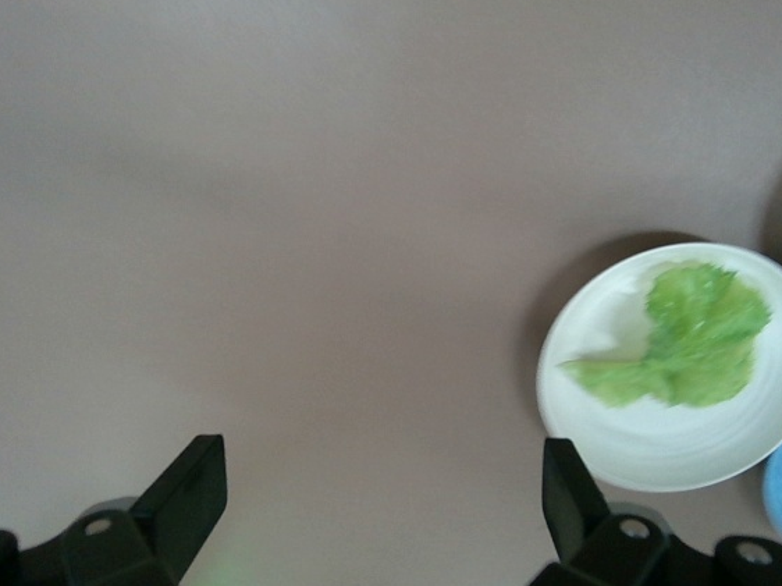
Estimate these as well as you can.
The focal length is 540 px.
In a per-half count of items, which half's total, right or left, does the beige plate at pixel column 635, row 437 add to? right
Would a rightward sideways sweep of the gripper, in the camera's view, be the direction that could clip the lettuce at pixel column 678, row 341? yes
